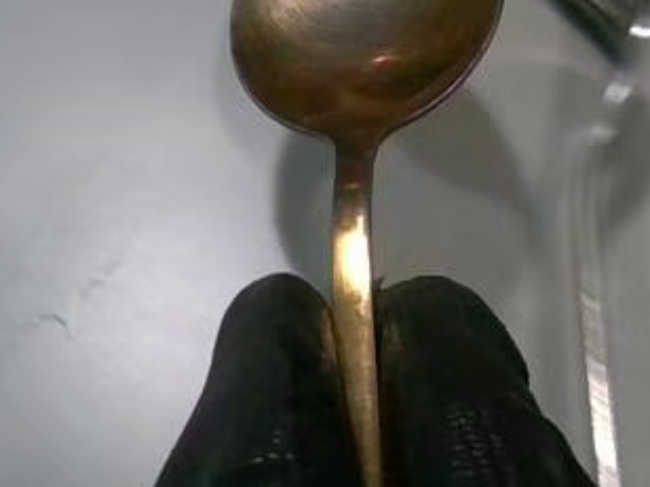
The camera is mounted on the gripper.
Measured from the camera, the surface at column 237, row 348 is 8.3cm away.
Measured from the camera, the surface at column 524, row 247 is 13.1cm away.
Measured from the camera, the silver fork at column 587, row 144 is 14.2cm away.
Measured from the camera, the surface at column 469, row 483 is 6.5cm away.
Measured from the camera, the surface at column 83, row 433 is 11.9cm away.
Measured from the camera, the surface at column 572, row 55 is 15.2cm away.
